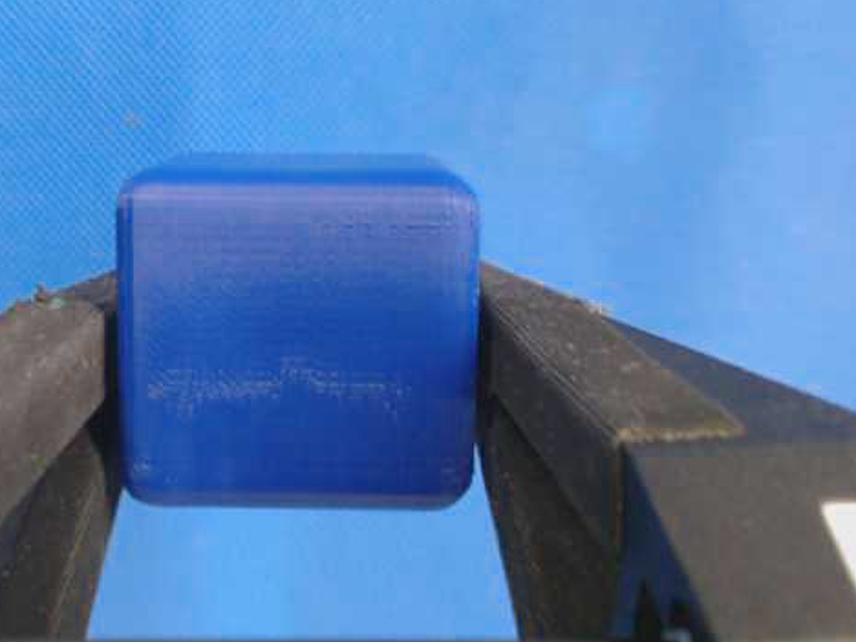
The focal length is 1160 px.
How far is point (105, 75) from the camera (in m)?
0.220
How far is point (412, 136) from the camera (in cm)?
22.1
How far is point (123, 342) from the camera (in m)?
0.133
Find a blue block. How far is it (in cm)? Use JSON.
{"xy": [299, 289], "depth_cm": 13.0}
